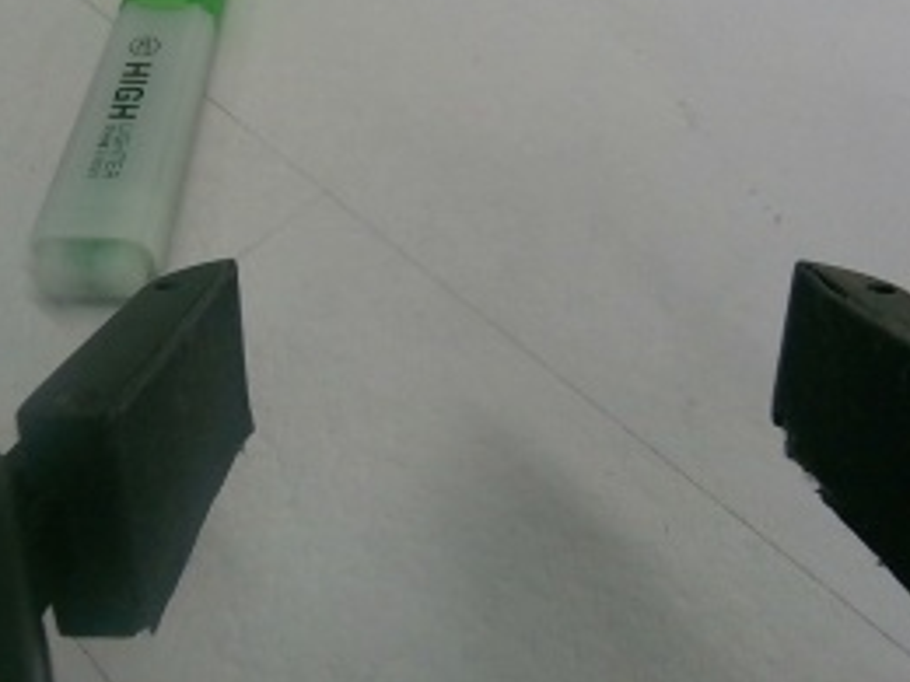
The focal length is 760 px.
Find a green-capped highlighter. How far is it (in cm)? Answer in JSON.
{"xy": [103, 232], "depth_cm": 15.1}
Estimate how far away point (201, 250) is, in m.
0.168
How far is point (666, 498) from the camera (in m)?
0.146
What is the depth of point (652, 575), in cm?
13.7
